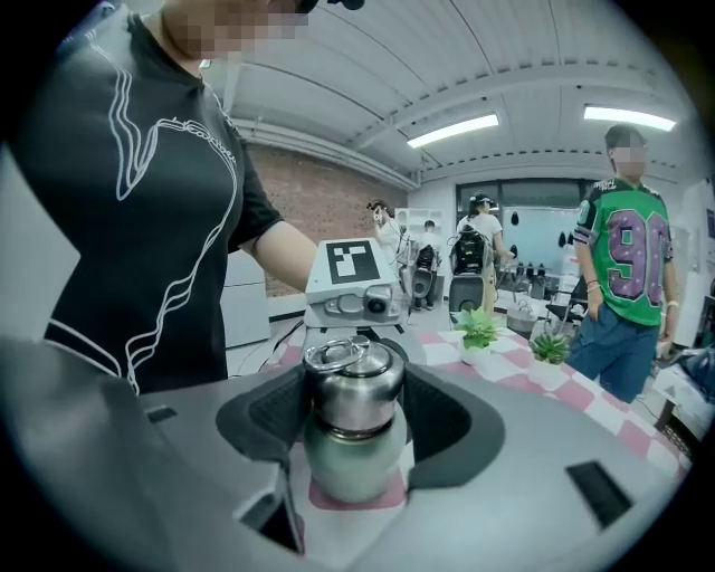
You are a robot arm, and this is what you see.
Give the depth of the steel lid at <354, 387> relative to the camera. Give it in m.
0.072 metres
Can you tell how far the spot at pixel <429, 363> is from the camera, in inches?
10.8 inches
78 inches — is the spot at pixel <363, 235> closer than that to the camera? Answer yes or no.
no
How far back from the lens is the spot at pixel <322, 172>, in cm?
241.0 centimetres
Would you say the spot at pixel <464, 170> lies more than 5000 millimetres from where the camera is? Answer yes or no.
no
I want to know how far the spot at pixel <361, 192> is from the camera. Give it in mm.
2957 millimetres
